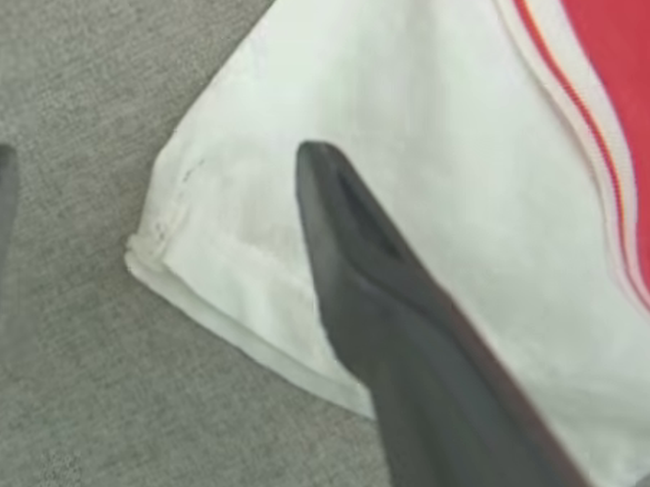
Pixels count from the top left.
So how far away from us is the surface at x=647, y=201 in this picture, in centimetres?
18.7 cm.
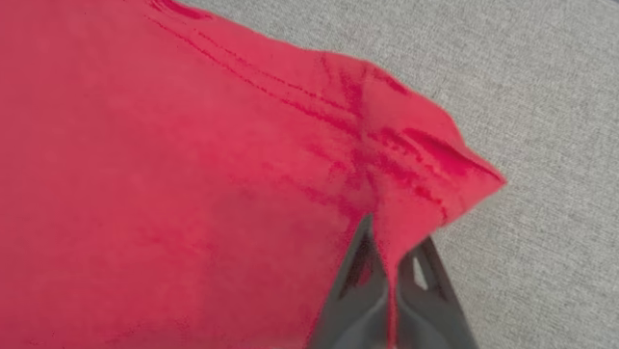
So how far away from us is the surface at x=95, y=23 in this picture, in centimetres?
18.8 cm.
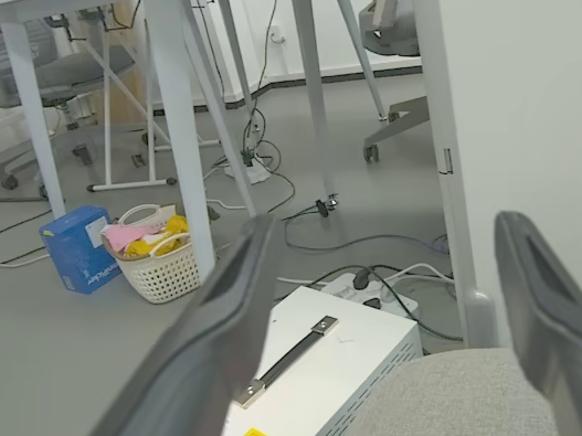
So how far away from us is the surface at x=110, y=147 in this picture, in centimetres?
245.0 cm.
